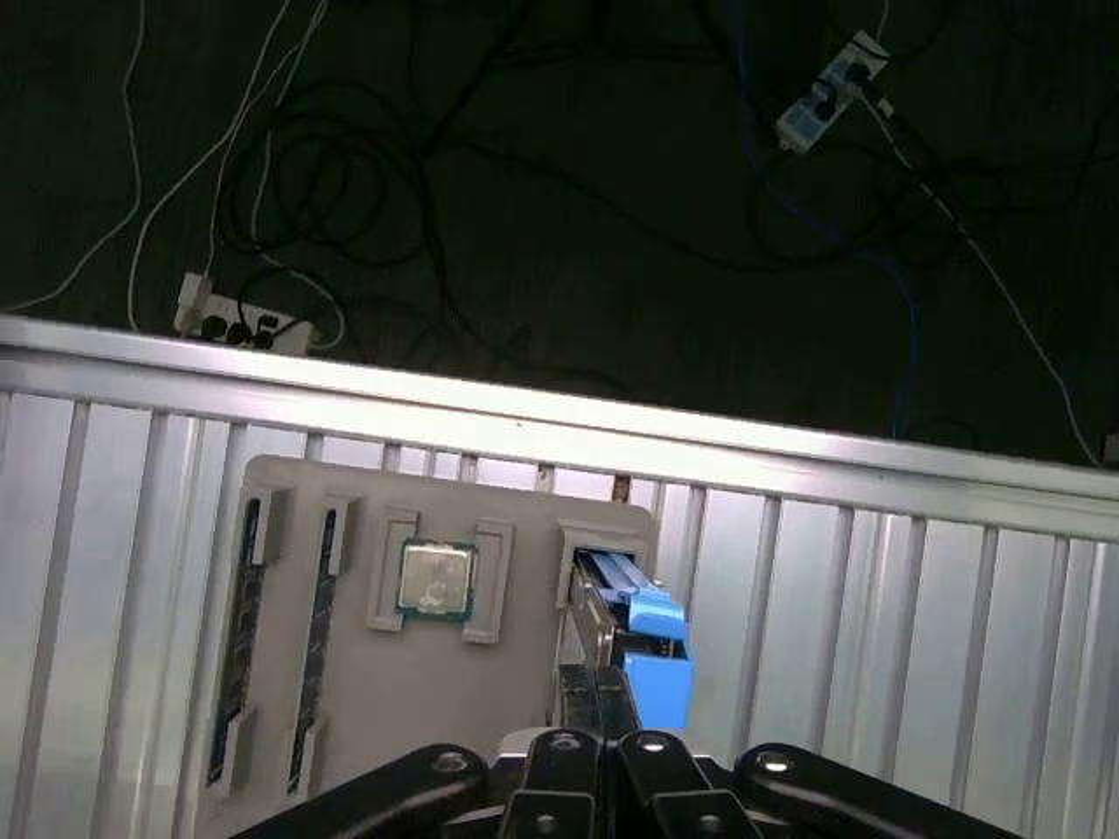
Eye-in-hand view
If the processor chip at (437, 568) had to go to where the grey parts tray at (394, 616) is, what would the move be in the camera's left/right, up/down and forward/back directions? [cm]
2.2 centimeters to the left, then 2.4 centimeters down, then 0.2 centimeters forward.

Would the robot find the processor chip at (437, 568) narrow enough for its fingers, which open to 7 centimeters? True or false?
True.

